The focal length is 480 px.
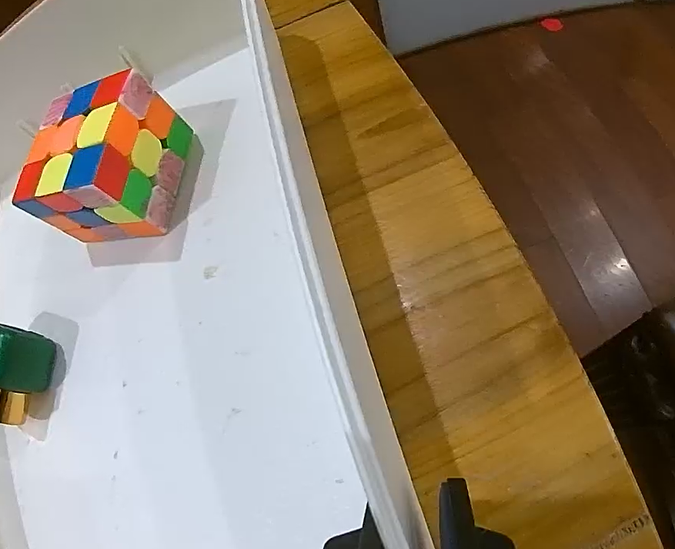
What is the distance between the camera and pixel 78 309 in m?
0.209

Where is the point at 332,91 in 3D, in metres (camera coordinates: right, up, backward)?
(-0.005, 0.087, -0.214)

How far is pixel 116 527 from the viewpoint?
0.559ft

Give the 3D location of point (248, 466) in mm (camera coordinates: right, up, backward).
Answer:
(-35, -69, -164)

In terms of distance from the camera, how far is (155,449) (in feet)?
0.578

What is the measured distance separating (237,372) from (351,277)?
56mm

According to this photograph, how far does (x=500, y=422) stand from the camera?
0.150 metres

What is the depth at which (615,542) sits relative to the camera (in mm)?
125

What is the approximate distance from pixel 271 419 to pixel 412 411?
5.2 cm

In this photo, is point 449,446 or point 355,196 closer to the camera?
point 449,446

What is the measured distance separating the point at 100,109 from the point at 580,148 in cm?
95.6

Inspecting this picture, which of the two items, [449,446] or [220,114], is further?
[220,114]

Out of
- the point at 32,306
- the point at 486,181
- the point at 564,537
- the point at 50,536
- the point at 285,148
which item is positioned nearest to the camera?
the point at 285,148

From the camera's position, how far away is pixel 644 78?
0.916 meters

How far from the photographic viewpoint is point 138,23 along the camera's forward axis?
0.674 feet

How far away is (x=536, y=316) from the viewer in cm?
15.9

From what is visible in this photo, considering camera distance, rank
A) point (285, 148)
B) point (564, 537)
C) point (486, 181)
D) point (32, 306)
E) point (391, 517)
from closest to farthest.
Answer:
point (391, 517) → point (285, 148) → point (564, 537) → point (32, 306) → point (486, 181)

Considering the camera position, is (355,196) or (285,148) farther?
(355,196)

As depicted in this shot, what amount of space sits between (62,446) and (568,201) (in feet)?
2.997

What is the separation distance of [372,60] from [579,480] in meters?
0.204

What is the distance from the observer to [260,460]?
164 millimetres

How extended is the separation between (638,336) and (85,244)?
0.446 meters

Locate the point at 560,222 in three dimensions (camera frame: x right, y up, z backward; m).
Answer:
(0.422, 0.113, -0.845)
